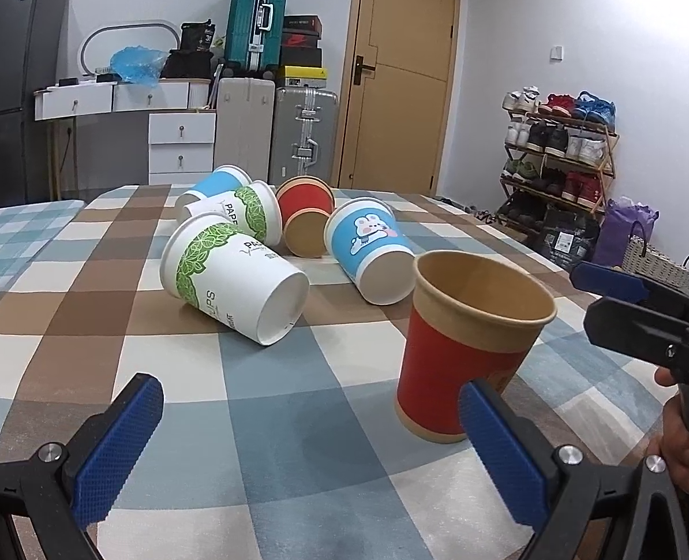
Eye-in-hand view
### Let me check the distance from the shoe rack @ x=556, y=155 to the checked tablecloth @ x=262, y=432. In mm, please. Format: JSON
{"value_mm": 1996}

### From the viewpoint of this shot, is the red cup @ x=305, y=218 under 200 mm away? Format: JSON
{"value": false}

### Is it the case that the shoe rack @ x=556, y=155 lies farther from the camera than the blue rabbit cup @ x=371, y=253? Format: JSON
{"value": true}

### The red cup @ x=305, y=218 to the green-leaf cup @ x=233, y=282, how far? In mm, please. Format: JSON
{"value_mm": 162}

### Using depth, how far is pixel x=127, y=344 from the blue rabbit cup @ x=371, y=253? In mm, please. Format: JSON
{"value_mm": 200}

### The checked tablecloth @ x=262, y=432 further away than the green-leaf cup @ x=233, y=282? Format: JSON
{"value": false}

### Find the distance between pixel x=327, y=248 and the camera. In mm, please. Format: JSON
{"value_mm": 360}

